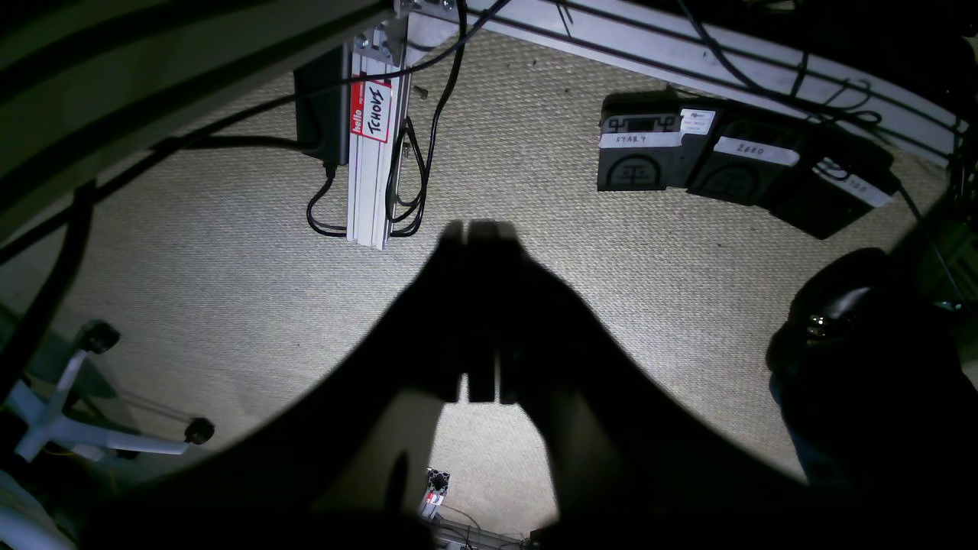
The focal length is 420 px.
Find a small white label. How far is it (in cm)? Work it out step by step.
Pixel: (742, 147)
Opposite edges: (717, 143), (798, 159)
Size in the image = sqrt((798 - 717)^2 + (159 - 143)^2) = 83 px
Real size ≈ 10.1 cm
Distance from the camera = focal length * real size / size in the image = 420 * 10.1 / 83 = 51.1 cm
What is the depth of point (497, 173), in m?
0.623
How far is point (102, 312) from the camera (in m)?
1.001
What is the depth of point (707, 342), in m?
0.774
